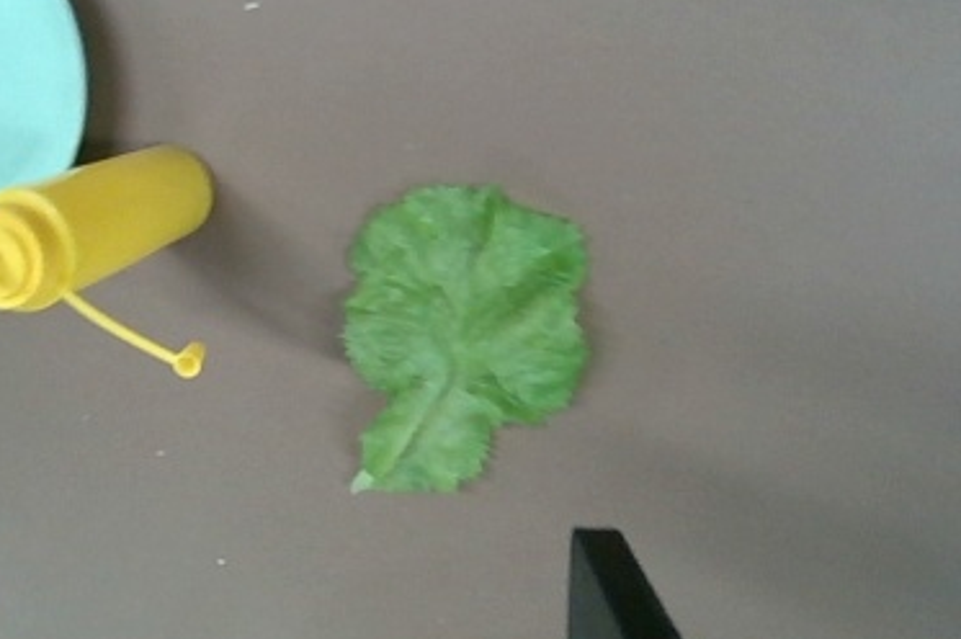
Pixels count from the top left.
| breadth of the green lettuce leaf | 0.112 m |
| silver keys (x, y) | not in the image |
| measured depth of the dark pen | no dark pen in this image |
